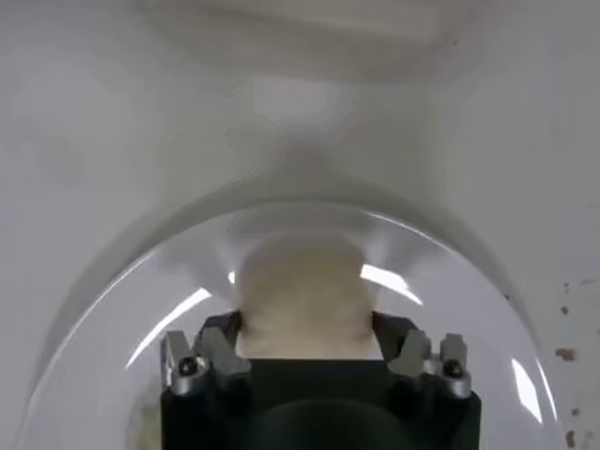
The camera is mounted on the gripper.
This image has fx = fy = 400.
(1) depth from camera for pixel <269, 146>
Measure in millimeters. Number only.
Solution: 251
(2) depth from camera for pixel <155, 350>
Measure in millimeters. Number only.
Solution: 228
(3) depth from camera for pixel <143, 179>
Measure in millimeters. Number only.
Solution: 242
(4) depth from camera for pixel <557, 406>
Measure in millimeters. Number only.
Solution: 270
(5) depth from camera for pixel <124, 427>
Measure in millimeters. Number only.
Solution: 225
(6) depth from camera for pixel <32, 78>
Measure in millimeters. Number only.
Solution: 239
